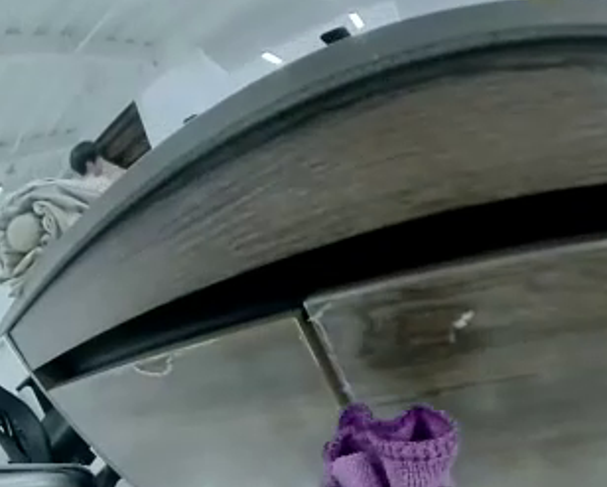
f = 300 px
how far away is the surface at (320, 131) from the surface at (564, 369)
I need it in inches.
6.1 inches.

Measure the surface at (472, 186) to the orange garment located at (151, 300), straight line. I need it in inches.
No orange garment in this image.

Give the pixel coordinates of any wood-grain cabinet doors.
(584, 357)

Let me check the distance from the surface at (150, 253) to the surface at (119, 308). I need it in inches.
2.2 inches.

